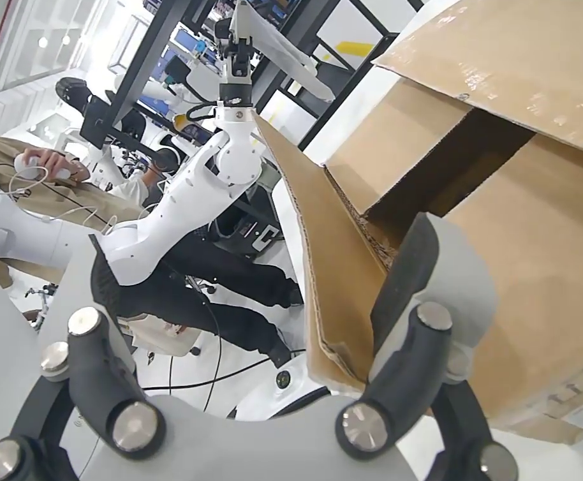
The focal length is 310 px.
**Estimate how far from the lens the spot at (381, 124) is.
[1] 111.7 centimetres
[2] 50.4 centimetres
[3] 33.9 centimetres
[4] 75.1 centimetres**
[3] 33.9 centimetres

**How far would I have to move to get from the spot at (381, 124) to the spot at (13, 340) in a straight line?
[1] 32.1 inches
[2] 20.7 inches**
[2] 20.7 inches

